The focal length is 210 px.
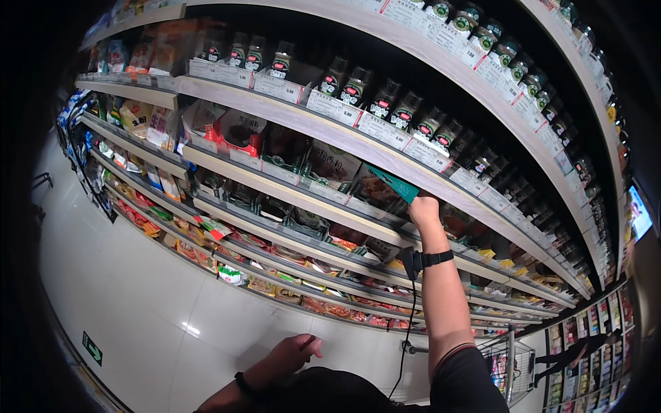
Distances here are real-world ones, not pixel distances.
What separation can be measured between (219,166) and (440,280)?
0.572m

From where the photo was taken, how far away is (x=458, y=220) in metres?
0.557

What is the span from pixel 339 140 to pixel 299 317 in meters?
1.316

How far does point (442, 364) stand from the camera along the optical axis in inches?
10.64

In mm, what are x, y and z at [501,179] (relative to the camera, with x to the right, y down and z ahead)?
(395, -93, 463)

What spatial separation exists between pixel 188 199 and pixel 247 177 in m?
0.493

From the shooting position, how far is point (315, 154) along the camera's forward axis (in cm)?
46.6

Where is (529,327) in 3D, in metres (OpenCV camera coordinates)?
(2.305, 1.498, 1.739)

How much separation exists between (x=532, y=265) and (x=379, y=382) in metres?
1.366

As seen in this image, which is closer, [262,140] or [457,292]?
[457,292]

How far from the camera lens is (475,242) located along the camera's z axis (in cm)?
60.5

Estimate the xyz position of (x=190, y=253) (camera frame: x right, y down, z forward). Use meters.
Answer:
(-1.029, 0.252, 1.016)

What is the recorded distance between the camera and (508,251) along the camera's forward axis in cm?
66.0

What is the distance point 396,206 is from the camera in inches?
21.21

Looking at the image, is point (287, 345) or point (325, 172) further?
point (325, 172)

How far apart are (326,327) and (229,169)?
1.248 m

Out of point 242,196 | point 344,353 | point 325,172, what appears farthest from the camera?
point 344,353

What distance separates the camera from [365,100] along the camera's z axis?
0.352 meters

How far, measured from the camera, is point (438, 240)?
1.331 feet

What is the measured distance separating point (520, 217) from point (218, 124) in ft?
2.673

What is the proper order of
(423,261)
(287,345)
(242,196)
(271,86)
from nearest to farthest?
(271,86), (287,345), (423,261), (242,196)

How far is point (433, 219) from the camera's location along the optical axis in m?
0.413
